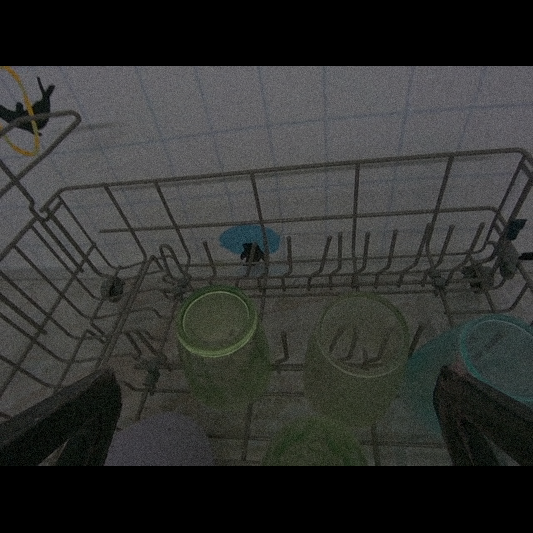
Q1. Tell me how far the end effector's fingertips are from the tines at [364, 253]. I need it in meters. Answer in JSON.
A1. {"result_m": 0.368}

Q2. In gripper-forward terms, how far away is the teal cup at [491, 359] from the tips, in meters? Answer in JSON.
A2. {"result_m": 0.081}

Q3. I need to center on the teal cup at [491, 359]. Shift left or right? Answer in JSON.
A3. {"result": "right"}

